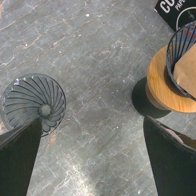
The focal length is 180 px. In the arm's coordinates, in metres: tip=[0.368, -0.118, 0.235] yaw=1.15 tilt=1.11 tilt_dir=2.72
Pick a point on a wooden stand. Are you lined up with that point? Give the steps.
Wooden stand: at (163, 90)
Where the gripper would land if lowered vertically: (94, 132)
Offset right in the image ~ 0.094 m
Offset up in the image ~ 0.047 m
Image right, in the arm's axes = (cos(yaw), sin(yaw)) = (cos(1.15), sin(1.15)) = (0.408, 0.913)
Image up, in the arm's axes = (-sin(yaw), cos(yaw)) = (-0.913, 0.408)
Move = offset right * image right + offset up * image up = 0.094 * (0.408, 0.913) + 0.047 * (-0.913, 0.408) = (-0.005, 0.105) m
Target = tip + move = (0.368, -0.118) + (-0.005, 0.105) = (0.363, -0.013) m
Length of the move = sqrt((-0.005)**2 + 0.105**2) = 0.105 m
Lined up (within 0.02 m)? 0.105 >= 0.02, so no
